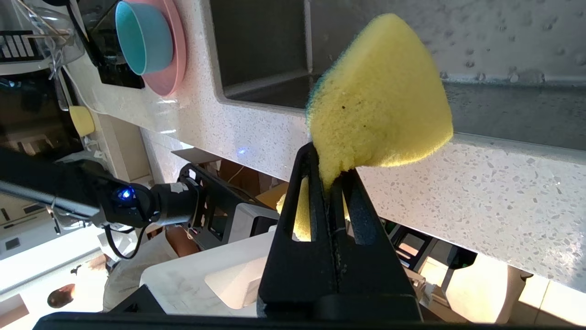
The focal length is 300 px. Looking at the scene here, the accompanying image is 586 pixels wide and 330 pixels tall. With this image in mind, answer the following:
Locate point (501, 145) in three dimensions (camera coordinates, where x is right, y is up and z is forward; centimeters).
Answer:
(15.8, 1.5, 22.1)

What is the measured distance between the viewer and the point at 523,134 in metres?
0.23

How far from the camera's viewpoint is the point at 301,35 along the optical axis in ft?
1.88

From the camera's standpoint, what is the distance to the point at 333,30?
1.754ft

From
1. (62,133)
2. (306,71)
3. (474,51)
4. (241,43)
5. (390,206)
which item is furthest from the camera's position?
(62,133)

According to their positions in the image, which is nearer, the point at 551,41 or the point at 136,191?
the point at 551,41

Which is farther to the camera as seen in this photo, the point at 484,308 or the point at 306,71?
the point at 484,308

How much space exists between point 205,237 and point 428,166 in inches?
19.86

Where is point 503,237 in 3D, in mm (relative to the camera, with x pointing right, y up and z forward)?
(172, -58, 237)

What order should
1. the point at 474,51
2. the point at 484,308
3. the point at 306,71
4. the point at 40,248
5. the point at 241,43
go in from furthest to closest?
1. the point at 40,248
2. the point at 484,308
3. the point at 306,71
4. the point at 241,43
5. the point at 474,51

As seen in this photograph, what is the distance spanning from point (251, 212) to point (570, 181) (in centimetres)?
43.1

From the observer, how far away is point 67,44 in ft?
2.84

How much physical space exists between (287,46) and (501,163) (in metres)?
0.44

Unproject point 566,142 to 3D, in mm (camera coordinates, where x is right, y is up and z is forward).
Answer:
(198, 16, 210)

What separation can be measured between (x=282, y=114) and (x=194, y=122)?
24.6 centimetres

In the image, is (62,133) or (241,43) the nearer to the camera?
(241,43)

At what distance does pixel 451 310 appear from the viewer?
1046mm

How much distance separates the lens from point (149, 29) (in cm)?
45.7

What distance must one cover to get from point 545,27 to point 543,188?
243 millimetres

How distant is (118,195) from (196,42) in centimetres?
28.6

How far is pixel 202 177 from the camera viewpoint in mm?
644

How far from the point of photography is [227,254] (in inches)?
14.95

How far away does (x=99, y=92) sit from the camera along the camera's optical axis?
941 millimetres
